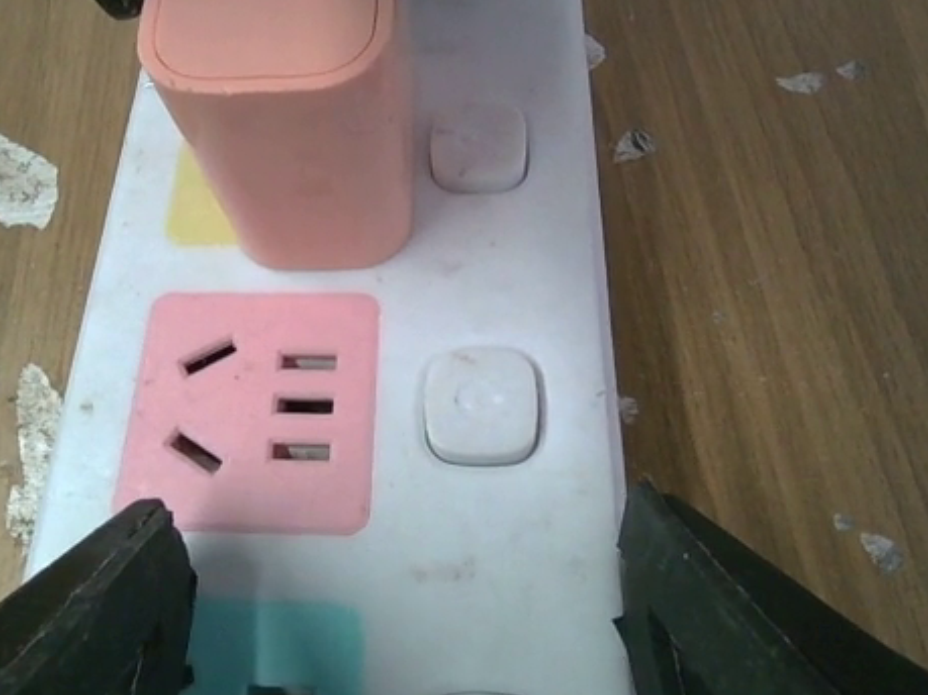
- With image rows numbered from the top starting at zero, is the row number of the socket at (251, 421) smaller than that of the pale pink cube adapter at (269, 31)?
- No.
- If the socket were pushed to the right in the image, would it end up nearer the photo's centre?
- Yes.
